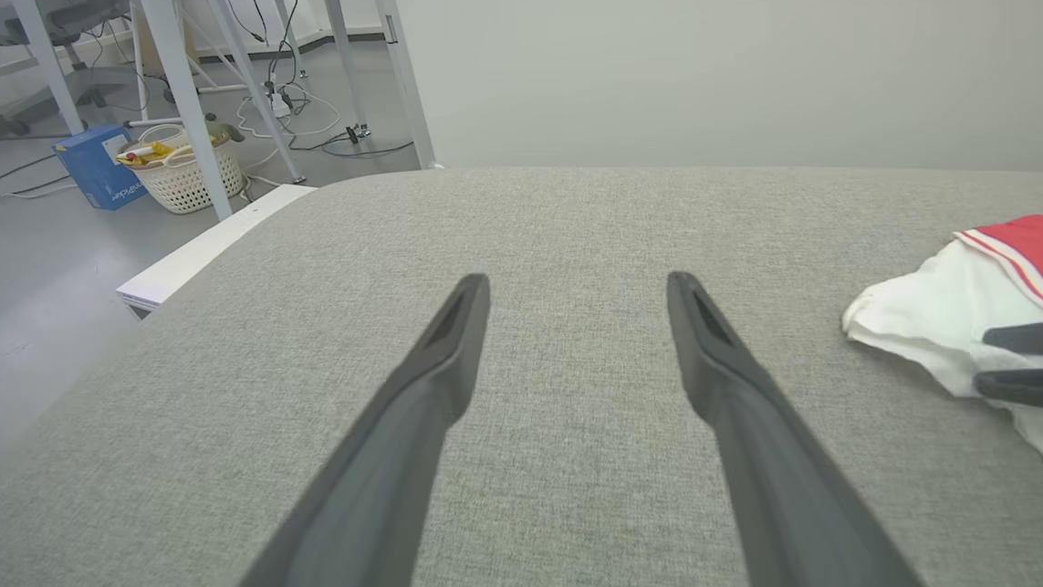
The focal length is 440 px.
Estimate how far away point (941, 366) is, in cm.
18.3
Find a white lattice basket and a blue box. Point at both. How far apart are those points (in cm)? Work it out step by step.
White lattice basket: at (186, 186), depth ≈ 108.7 cm
Blue box: at (94, 165), depth ≈ 113.0 cm
Offset in the image plane ≈ 31.5 cm
Depth offset = 113.0 - 108.7 = 4.3 cm
Total distance = sqrt(offset in the image plane^2 + depth offset^2) = sqrt(31.5^2 + 4.3^2) = 31.8 cm
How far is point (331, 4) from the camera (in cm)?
124.1
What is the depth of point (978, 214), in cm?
28.8
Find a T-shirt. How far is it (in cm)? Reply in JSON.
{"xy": [935, 317], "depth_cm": 20.6}
